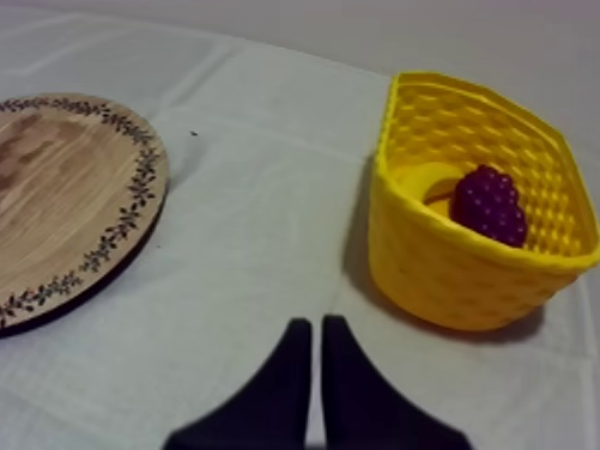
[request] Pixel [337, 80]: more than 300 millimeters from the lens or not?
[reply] Yes
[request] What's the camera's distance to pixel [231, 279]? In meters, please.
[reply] 0.337 meters
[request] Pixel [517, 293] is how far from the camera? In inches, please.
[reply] 11.1 inches
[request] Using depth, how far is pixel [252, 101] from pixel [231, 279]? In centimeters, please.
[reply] 25.0 centimeters
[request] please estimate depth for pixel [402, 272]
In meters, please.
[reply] 0.305 meters
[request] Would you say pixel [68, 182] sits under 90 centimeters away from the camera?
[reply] Yes
